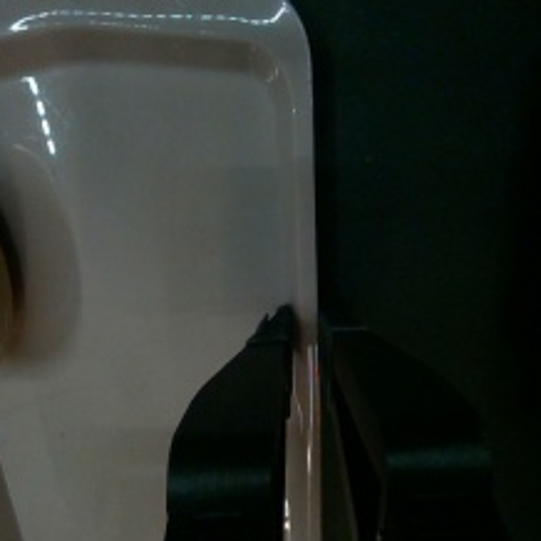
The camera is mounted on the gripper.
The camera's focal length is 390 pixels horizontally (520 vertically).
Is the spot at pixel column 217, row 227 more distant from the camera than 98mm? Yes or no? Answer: Yes
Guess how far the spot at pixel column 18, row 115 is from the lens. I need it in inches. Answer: Somewhere near 5.2in.
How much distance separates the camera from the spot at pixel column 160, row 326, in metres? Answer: That's 0.146m.
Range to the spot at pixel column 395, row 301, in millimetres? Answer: Maybe 139mm.
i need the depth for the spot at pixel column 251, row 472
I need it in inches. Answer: 2.8in from the camera.
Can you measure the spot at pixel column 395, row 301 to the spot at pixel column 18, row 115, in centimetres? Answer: They're about 13.7cm apart.
